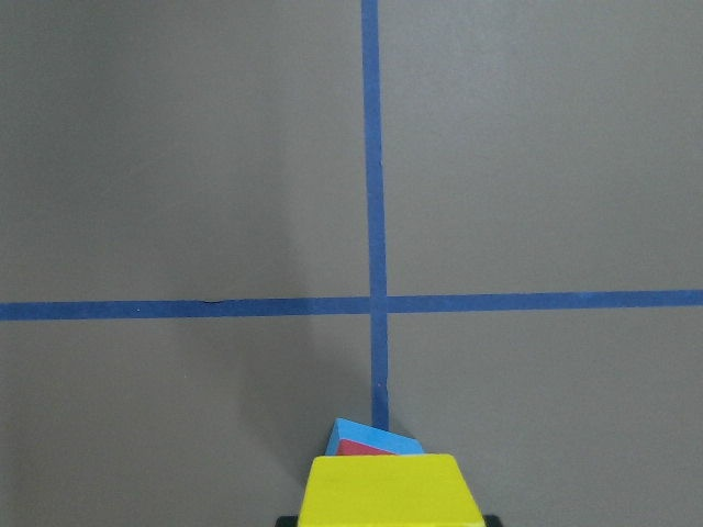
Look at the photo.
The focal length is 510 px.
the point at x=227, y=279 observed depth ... 0.293 meters
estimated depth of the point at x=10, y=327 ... 0.283 meters
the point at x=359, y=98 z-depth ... 0.302 meters
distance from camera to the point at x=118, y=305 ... 0.288 meters
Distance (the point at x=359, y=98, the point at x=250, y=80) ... 0.064 meters
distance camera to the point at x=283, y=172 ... 0.297 meters
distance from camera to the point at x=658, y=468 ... 0.309 meters
